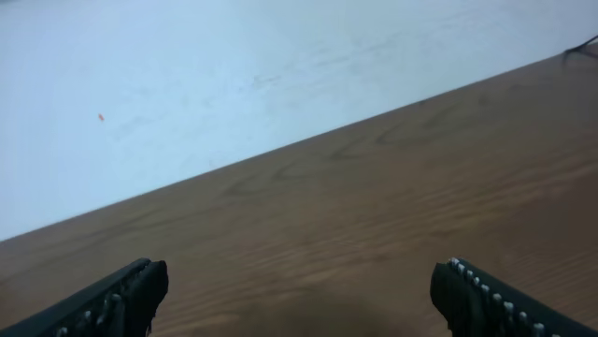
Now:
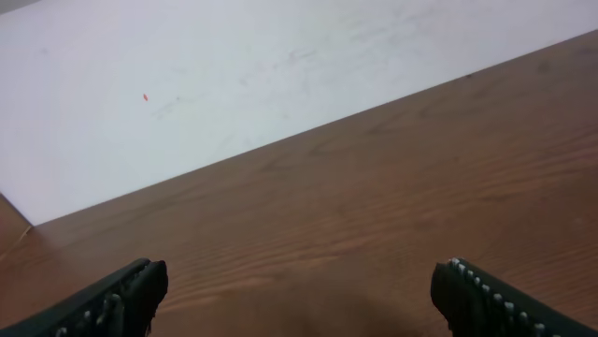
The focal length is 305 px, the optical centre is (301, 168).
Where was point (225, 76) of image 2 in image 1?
[187, 98]
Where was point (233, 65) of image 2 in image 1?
[195, 87]
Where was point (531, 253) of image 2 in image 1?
hidden
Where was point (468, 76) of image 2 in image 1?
[419, 103]
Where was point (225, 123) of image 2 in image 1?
[186, 144]
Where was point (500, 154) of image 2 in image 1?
[446, 188]
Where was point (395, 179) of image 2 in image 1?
[355, 209]
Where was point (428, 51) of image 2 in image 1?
[384, 79]
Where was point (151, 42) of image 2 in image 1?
[107, 61]
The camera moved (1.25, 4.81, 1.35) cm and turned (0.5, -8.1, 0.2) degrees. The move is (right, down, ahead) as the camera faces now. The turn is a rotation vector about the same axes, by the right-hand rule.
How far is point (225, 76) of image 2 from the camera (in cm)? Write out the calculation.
In image 1: (187, 98)
Lens distortion: small
Without the rotation = (187, 98) rotated by (-0.5, 8.1, -0.2) degrees = (234, 104)
Shift in y = 104 - 76 = 28 px
Pixels from centre = 104 - 168 = -64 px
Depth = (focal length × move down - pixels from centre × move ahead) / shift = (305 × 4.81 - (-64) × 1.35) / 28 = (1467.05 - (-86.4)) / 28 = 1553.45 / 28 = 55.5 cm
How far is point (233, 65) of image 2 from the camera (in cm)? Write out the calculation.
In image 1: (195, 87)
Lens distortion: small
Without the rotation = (195, 87) rotated by (-0.5, 8.1, -0.2) degrees = (241, 93)
Shift in y = 93 - 65 = 28 px
Pixels from centre = 93 - 168 = -75 px
Depth = (focal length × move down - pixels from centre × move ahead) / shift = (305 × 4.81 - (-75) × 1.35) / 28 = (1467.05 - (-101.25)) / 28 = 1568.3 / 28 = 56.0 cm
